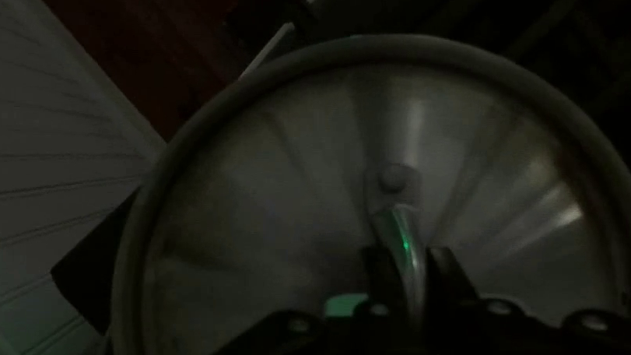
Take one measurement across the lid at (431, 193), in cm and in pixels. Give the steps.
True size ≈ 16.8 cm
Edges: (122, 239), (625, 165)
Size in the image = √((625 - 122)² + (239 - 165)²) = 508 px
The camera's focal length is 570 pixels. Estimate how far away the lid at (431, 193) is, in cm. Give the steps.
Depth = focal length · true size / size in the image = 570 · 16.8 / 508 = 18.9 cm
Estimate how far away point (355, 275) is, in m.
0.186
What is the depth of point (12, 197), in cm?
53.2
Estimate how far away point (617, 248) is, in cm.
18.9
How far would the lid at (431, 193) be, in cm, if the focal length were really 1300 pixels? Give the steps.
Depth = focal length · true size / size in the image = 1300 · 16.8 / 508 = 43.0 cm
